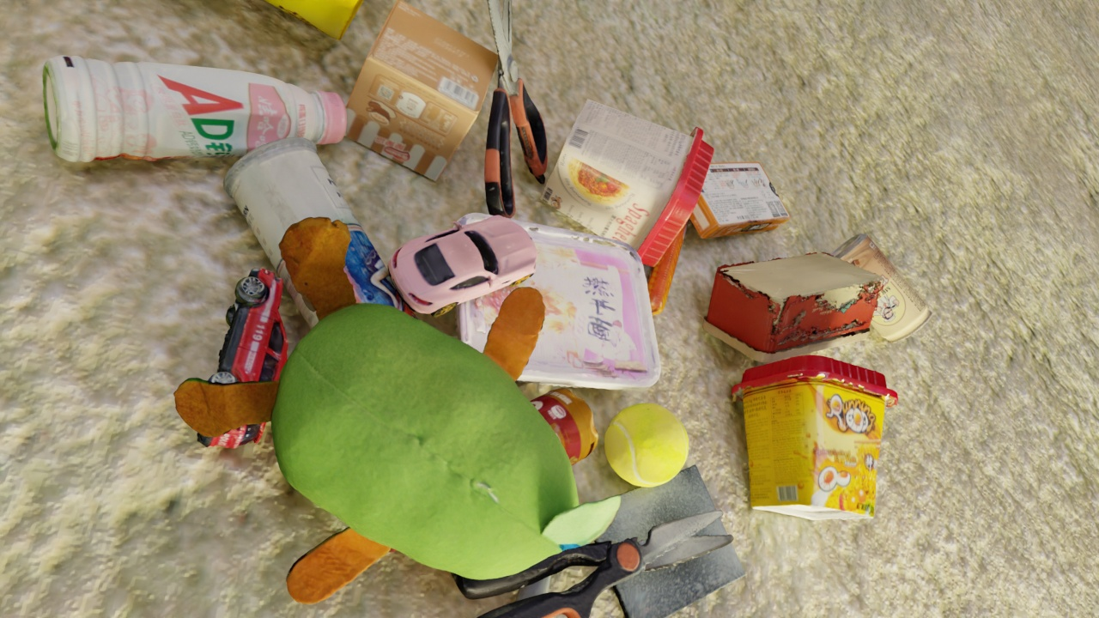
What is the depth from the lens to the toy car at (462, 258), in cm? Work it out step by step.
Opposite edges: (394, 286), (532, 240)
Physical span across the line of sight ≈ 10.4 cm
Apparent span = √((532 - 394)² + (286 - 240)²) = 145 px
Focal length ≈ 790 px
Depth = focal length × physical span / apparent span = 790 × 10.4 / 145 = 56.7 cm
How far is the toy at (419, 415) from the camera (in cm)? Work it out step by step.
Opposite edges: (174, 405), (536, 247)
Physical span across the line of sight ≈ 23.1 cm
Apparent span = √((536 - 174)² + (405 - 247)²) = 395 px
Depth = focal length × physical span / apparent span = 790 × 23.1 / 395 = 46.2 cm
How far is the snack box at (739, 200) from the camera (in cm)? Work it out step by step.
Opposite edges: (689, 218), (789, 217)
Physical span across the line of sight ≈ 10.4 cm
Apparent span = √((789 - 689)² + (218 - 217)²) = 100 px
Depth = focal length × physical span / apparent span = 790 × 10.4 / 100 = 82.2 cm
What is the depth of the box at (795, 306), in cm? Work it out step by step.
Opposite edges: (704, 317), (881, 293)
Physical span across the line of sight ≈ 17.0 cm
Apparent span = √((881 - 704)² + (317 - 293)²) = 179 px
Depth = focal length × physical span / apparent span = 790 × 17.0 / 179 = 75.0 cm
